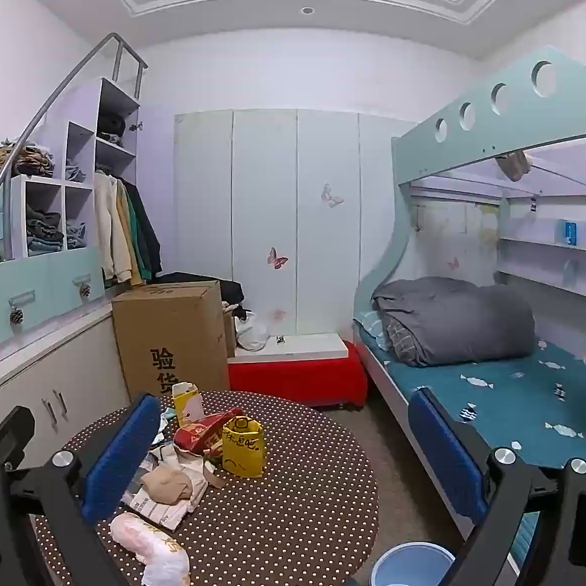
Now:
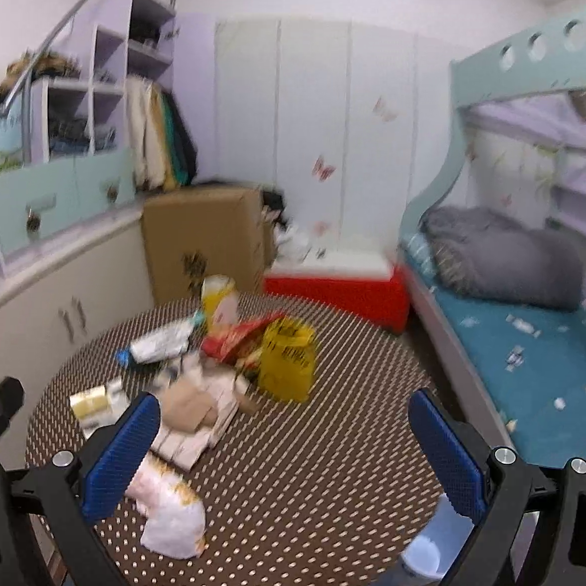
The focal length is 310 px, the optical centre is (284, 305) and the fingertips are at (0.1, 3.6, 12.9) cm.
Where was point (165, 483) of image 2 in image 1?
[157, 539]
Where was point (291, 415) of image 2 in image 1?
[249, 489]
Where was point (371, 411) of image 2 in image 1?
[318, 481]
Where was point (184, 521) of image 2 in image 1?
[173, 564]
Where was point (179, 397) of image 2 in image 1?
[161, 477]
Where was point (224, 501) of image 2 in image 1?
[203, 551]
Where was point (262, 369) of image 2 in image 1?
[223, 455]
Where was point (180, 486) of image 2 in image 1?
[169, 541]
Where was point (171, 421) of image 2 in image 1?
[157, 496]
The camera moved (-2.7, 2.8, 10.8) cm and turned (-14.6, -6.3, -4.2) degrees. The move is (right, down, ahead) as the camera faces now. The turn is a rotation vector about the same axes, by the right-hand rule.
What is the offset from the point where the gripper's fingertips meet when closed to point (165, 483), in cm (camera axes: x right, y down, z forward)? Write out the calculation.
In image 1: (157, 539)
Lens distortion: too large to triangulate
Estimated depth: about 21.8 cm
Right of the camera: about -10.2 cm
Down from the camera: about 15.2 cm
Offset = (right, down, depth) - fingertips = (-10.2, 15.2, 21.8) - (0.1, 3.6, 12.9) = (-10.3, 11.6, 8.9) cm
Between the fingers? no
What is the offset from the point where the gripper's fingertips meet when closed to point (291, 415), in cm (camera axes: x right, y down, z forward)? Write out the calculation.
In image 1: (249, 489)
Lens distortion: too large to triangulate
Estimated depth: about 35.1 cm
Right of the camera: about 0.8 cm
Down from the camera: about 13.0 cm
Offset = (right, down, depth) - fingertips = (0.8, 13.0, 35.1) - (0.1, 3.6, 12.9) = (0.7, 9.4, 22.2) cm
Between the fingers? no
